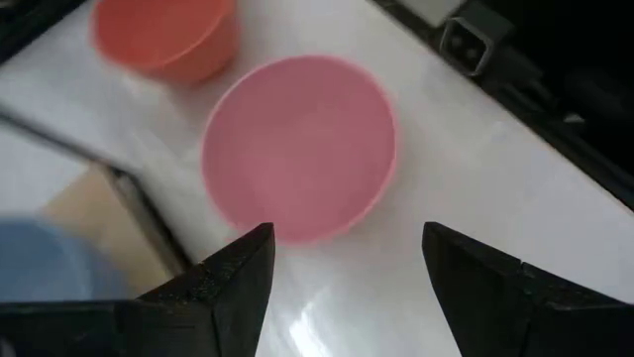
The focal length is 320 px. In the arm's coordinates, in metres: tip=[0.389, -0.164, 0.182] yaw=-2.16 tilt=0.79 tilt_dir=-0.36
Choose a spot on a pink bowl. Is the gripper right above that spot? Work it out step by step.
Pink bowl: pixel (300, 138)
Where the gripper would land: (380, 288)
Error right in the picture ≈ -0.063 m
Error up in the picture ≈ 0.135 m
Picture right, in the arm's axes = (cos(yaw), sin(yaw)) = (cos(-2.16), sin(-2.16)) = (-0.556, -0.831)
Picture up, in the arm's axes = (-sin(yaw), cos(yaw)) = (0.831, -0.556)
Move = error right · picture right + error up · picture up = -0.063 · (-0.556, -0.831) + 0.135 · (0.831, -0.556) = (0.147, -0.023) m
Goal = tip + move = (0.389, -0.164) + (0.147, -0.023) = (0.536, -0.187) m
Length of the move = √(0.147² + (-0.023)²) = 0.149 m
Lined up (within 0.02 m)? 0.149 ≥ 0.02, so no
